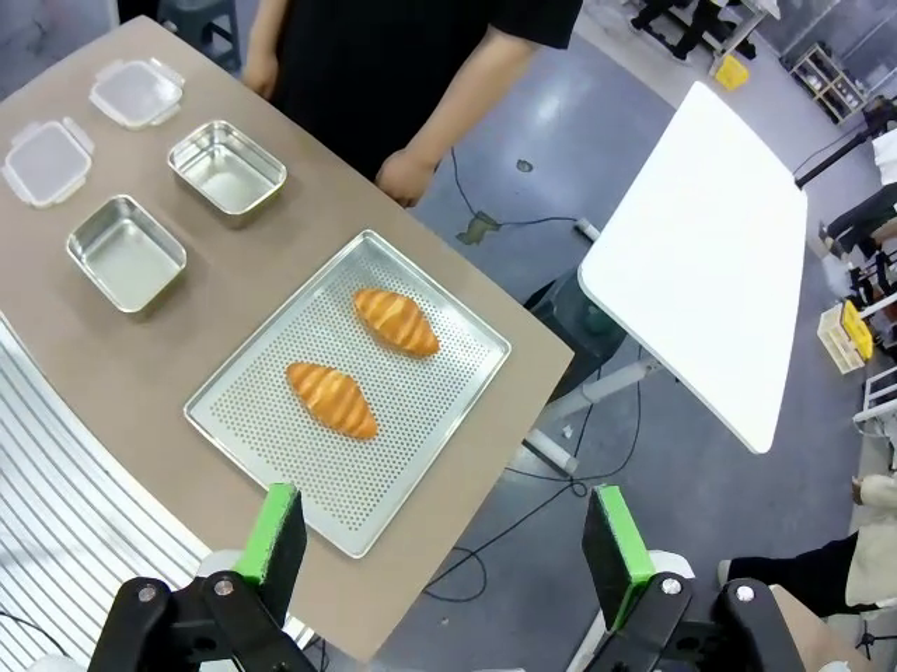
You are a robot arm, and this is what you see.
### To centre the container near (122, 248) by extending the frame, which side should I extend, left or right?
left

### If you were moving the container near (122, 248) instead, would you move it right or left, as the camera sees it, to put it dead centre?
right

